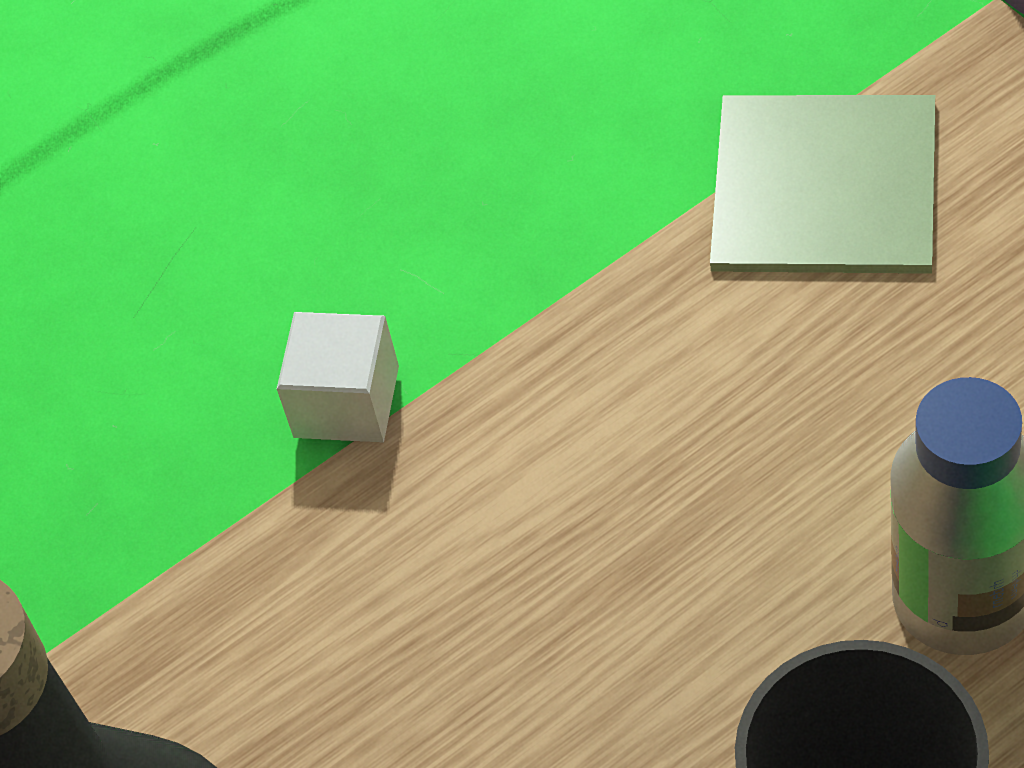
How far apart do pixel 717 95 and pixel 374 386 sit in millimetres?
185

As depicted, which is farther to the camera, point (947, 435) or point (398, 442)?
point (398, 442)

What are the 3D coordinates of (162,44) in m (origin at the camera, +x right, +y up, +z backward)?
(-0.134, 0.130, -1.021)

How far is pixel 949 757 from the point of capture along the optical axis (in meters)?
0.759

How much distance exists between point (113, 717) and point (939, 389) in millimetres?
285

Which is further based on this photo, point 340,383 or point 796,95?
point 796,95

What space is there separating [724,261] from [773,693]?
22.3cm

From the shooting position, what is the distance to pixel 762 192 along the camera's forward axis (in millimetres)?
934

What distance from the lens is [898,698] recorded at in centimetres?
75.4

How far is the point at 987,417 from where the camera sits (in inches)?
29.91

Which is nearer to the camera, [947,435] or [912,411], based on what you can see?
[947,435]

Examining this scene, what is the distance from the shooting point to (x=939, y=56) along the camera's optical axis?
3.170 ft

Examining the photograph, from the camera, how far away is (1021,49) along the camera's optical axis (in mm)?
963

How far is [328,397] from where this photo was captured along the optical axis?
880mm

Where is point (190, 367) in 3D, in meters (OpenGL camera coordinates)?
(-0.112, 0.006, -0.931)

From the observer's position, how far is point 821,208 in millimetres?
927

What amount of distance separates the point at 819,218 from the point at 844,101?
5.4 centimetres
